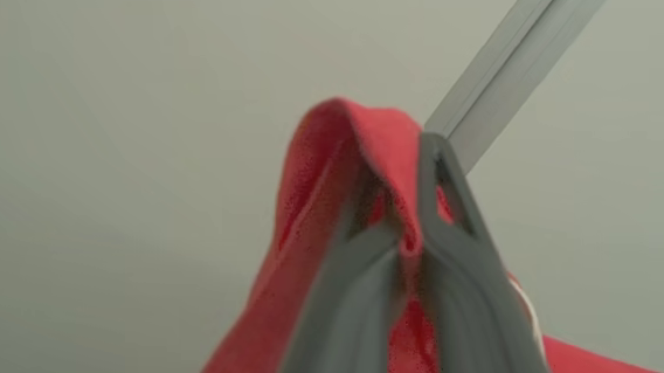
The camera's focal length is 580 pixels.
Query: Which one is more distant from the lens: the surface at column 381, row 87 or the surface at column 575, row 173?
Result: The surface at column 575, row 173
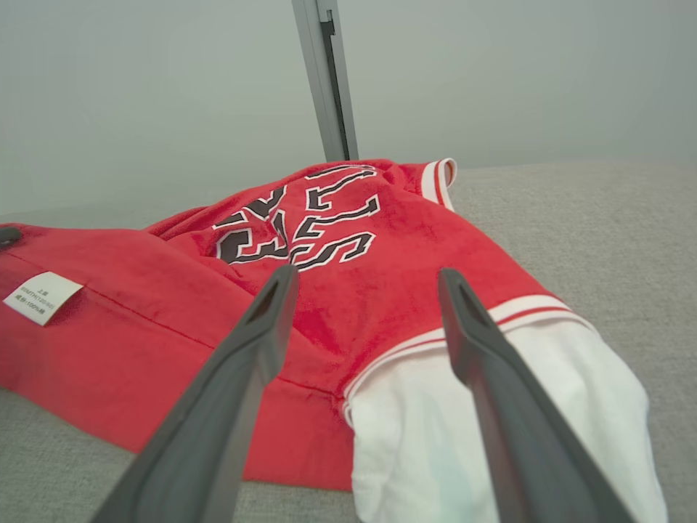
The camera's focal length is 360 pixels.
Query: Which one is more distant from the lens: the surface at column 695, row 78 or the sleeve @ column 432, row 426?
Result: The surface at column 695, row 78
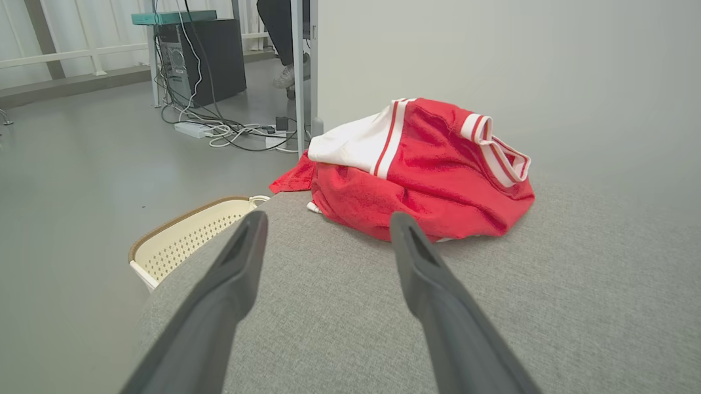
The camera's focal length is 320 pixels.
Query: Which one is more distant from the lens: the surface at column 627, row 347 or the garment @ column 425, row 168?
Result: The garment @ column 425, row 168
